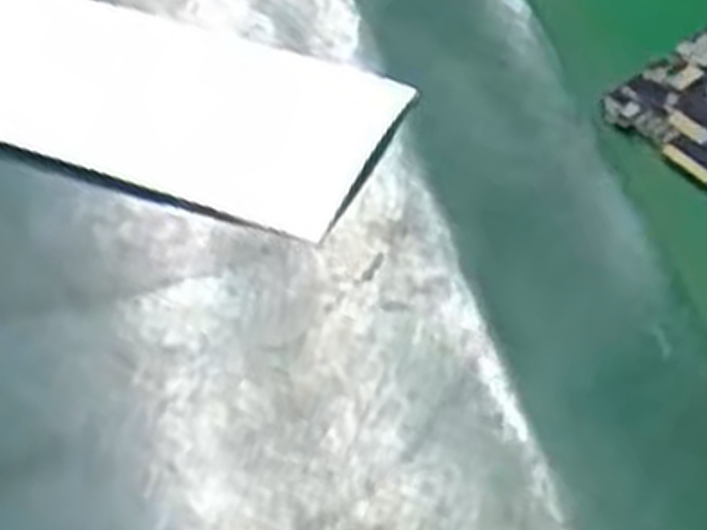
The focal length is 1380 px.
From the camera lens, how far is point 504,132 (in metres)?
0.305

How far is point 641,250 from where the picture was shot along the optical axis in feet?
0.920

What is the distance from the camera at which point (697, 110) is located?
1.028ft

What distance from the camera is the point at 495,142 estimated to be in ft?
1.004

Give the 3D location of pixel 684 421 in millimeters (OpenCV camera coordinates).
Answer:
(62, 29, 252)

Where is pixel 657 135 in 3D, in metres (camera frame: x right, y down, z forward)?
(0.069, -0.029, 0.307)

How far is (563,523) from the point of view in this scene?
0.246 metres

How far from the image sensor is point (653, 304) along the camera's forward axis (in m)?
0.272

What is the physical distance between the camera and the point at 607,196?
0.289m

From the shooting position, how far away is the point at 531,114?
0.304 m

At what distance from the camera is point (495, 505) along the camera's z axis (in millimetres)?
254

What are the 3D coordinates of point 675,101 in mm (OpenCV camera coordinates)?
(75, -38, 313)
